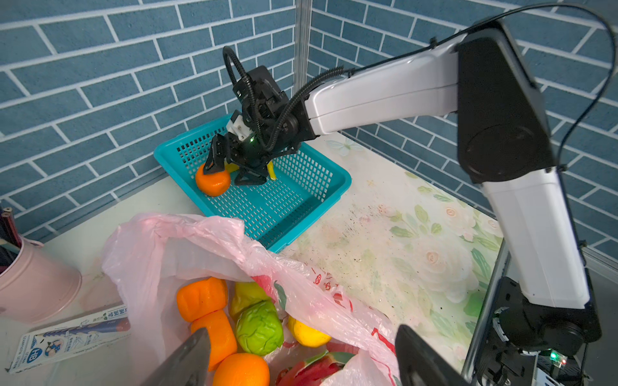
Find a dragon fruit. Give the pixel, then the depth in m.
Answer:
(314, 371), 0.275 m

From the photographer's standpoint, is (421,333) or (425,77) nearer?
(425,77)

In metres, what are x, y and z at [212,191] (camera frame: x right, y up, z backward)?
(-0.203, 0.042, -0.497)

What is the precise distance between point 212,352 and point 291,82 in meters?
0.773

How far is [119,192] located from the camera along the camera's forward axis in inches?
20.78

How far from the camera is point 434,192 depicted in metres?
0.583

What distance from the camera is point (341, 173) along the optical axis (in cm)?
44.6

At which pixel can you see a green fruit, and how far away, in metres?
(259, 327), 0.307 metres

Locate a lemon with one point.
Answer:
[307, 334]

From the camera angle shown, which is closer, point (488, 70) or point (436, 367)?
point (436, 367)

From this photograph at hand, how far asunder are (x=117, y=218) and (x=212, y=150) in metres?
0.260

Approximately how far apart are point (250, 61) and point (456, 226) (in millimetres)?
677

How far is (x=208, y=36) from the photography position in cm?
49.4

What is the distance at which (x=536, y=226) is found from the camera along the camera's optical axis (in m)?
0.230

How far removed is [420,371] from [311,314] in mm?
204

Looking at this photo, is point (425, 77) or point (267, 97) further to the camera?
point (267, 97)

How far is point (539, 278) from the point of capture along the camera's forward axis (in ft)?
0.856

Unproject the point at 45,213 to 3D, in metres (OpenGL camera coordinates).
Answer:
(-0.519, -0.003, -0.440)

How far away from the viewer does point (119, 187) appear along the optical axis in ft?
1.712

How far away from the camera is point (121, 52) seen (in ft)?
1.313
